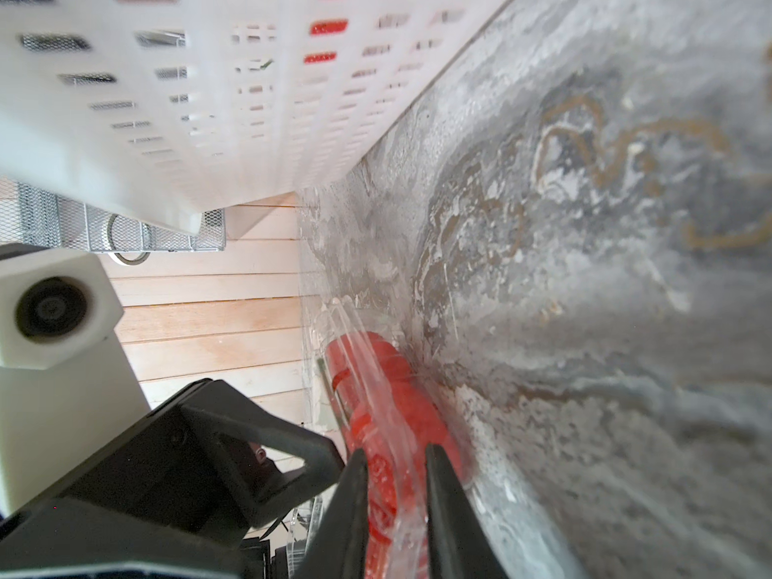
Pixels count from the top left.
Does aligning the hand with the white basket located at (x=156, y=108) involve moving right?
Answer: no
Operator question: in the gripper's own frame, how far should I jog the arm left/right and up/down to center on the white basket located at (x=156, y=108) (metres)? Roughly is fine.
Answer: left by 0.06 and up by 0.09
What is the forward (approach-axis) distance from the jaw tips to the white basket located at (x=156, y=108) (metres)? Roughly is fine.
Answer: 0.03
